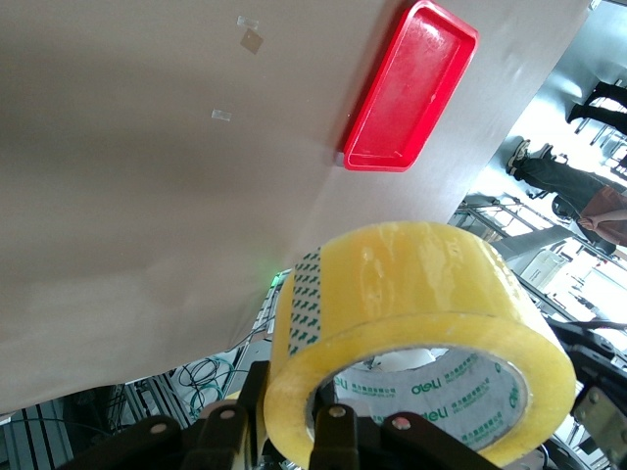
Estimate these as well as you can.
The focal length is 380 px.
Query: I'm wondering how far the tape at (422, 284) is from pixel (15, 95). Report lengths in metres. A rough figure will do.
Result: 0.48 m
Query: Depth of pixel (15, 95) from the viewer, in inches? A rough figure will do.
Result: 16 in
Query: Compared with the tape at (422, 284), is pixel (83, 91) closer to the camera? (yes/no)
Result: no
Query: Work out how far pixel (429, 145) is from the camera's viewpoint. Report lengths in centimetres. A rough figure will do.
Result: 101 cm
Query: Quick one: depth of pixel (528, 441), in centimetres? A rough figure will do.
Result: 15 cm
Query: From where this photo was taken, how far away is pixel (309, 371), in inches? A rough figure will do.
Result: 5 in
